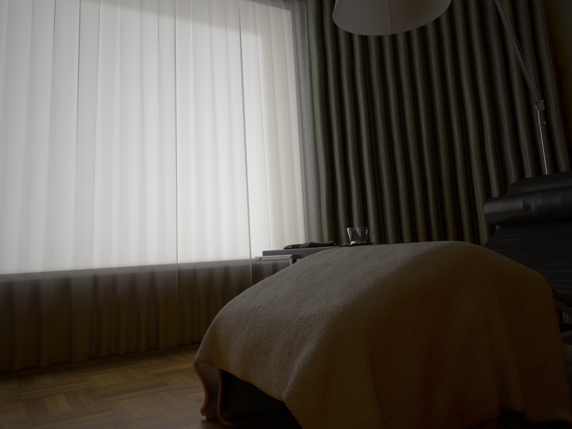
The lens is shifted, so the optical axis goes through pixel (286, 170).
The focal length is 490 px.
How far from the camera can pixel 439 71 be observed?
127 inches

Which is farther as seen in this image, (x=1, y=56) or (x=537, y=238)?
(x=1, y=56)

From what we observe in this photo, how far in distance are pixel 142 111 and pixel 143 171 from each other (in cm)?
34

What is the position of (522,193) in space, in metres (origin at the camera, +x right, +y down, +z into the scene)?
(1.03, 0.10, 2.14)

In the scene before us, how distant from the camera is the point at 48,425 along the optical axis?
159cm

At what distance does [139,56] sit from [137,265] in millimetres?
1183

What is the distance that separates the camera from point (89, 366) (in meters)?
2.46

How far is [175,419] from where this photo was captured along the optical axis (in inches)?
61.9

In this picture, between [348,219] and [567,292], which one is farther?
[348,219]

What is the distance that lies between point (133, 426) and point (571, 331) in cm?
138

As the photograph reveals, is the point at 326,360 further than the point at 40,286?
No

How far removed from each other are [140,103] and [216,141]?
496mm

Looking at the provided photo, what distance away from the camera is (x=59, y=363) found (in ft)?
8.45

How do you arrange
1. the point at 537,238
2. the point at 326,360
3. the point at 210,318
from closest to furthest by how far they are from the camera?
the point at 326,360 → the point at 537,238 → the point at 210,318

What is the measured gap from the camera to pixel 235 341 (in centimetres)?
136

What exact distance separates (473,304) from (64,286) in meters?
2.02

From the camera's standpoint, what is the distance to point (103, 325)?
2507 millimetres

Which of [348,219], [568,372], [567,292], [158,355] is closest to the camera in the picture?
[567,292]

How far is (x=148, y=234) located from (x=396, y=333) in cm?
189

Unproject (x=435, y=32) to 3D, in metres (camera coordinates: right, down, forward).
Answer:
(0.99, -0.91, 3.26)

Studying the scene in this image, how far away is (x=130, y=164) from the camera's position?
8.97 ft

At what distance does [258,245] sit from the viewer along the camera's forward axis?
3.07 meters

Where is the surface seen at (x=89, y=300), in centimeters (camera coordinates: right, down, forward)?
(-99, 66, 248)
